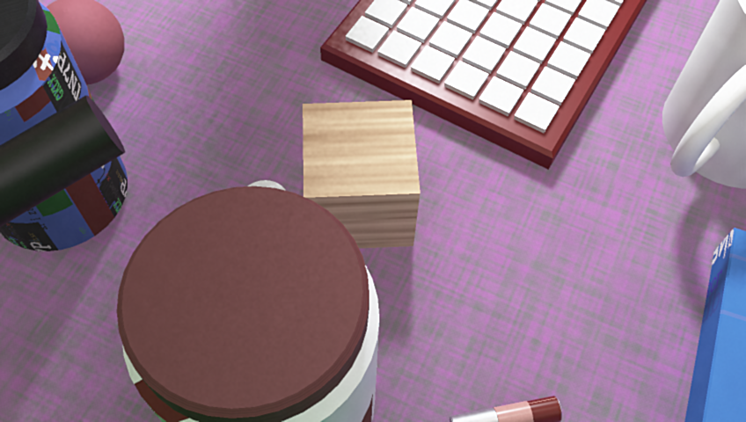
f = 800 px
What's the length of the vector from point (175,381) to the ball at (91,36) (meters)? 0.221m
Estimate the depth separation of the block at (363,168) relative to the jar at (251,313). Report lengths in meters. 0.103m
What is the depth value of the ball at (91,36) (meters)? 0.378m
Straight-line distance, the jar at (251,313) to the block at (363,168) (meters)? 0.117m
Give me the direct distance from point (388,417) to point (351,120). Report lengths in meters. 0.125m
